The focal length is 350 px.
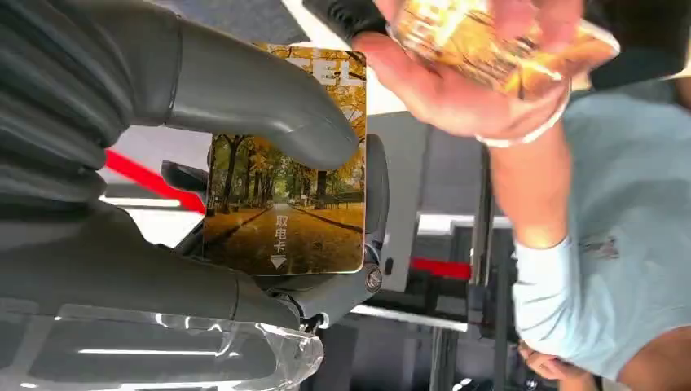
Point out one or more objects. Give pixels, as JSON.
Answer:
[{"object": "card", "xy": [283, 184]}]

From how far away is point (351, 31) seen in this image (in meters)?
0.339
